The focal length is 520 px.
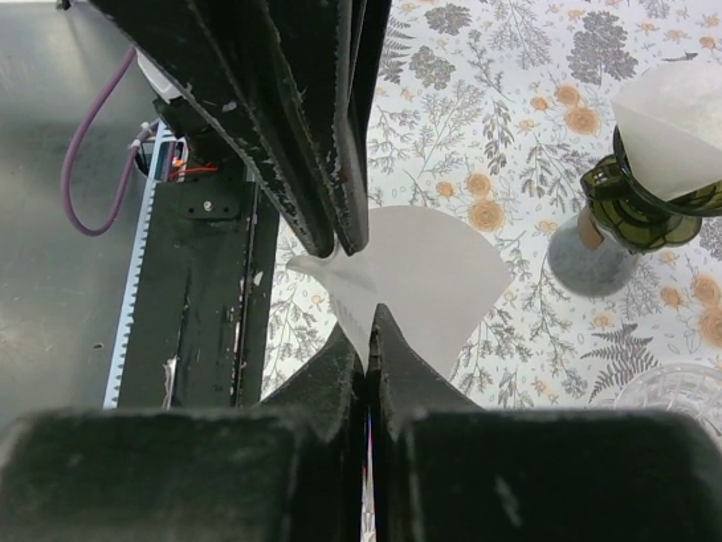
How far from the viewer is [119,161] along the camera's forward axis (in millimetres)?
626

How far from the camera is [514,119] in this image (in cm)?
62.4

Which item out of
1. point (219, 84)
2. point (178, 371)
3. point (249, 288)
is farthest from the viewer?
point (249, 288)

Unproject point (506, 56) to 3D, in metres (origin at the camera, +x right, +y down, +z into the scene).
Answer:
(0.190, -0.280, 0.661)

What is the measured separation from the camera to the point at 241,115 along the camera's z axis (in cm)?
9.5

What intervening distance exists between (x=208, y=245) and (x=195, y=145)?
111mm

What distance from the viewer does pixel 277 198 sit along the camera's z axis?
0.369 ft

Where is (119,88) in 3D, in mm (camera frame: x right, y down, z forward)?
(-312, -237, 668)

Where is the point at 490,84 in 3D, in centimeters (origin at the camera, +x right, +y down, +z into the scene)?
(16.5, -23.7, 64.5)

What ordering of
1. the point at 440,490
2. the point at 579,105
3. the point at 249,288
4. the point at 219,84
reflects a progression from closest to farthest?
the point at 440,490 < the point at 219,84 < the point at 249,288 < the point at 579,105

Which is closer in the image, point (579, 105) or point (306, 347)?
point (306, 347)

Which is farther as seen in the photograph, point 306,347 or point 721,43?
point 721,43

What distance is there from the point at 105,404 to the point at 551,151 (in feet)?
1.829

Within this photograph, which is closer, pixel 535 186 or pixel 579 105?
pixel 535 186

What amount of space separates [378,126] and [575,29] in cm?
30.6

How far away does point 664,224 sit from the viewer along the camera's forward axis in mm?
408

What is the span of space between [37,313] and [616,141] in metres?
0.579

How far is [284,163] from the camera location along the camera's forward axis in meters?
0.105

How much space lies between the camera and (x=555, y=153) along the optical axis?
0.604m

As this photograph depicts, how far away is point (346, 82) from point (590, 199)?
0.369 m

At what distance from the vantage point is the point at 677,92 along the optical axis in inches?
13.75

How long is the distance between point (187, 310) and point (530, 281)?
1.193ft

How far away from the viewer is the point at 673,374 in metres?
0.306
